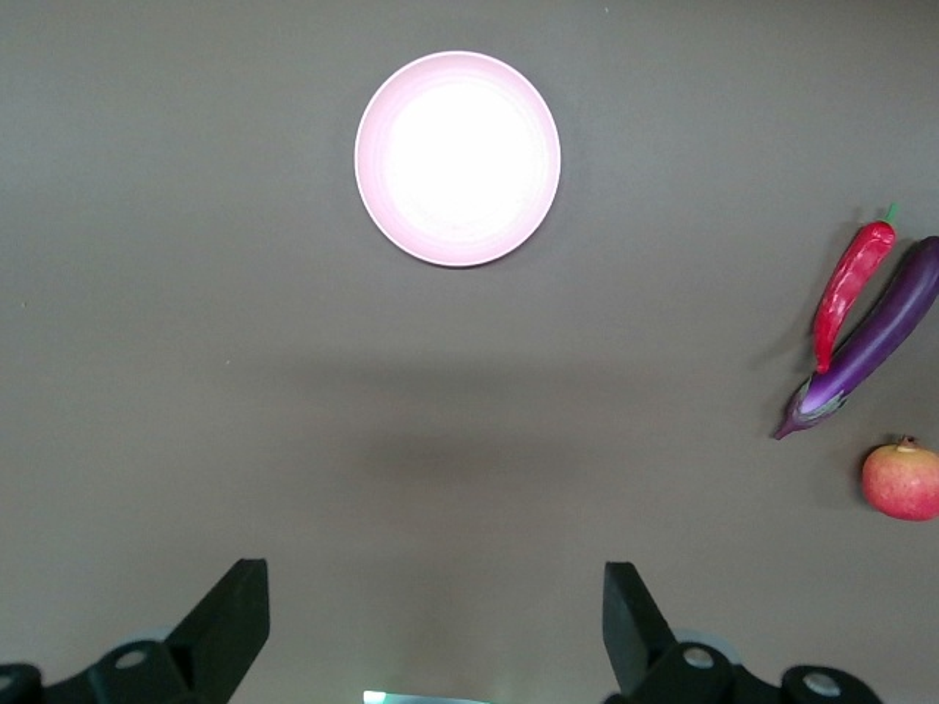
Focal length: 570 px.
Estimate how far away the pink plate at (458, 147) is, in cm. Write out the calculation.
True size ~ 19.8 cm
Edges: (457, 52), (457, 266)
Size in the image = 266 - 52 = 214 px
Distance = focal length * true size / size in the image = 570 * 19.8 / 214 = 52.7 cm
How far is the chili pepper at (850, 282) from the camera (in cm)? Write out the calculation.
True size ~ 16.4 cm
Edges: (814, 351), (890, 206)
Size in the image = sqrt((890 - 814)**2 + (351 - 206)**2) = 164 px
Distance = focal length * true size / size in the image = 570 * 16.4 / 164 = 57.0 cm
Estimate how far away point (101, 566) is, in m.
0.662
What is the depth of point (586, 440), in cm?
62.0
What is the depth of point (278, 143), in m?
0.563
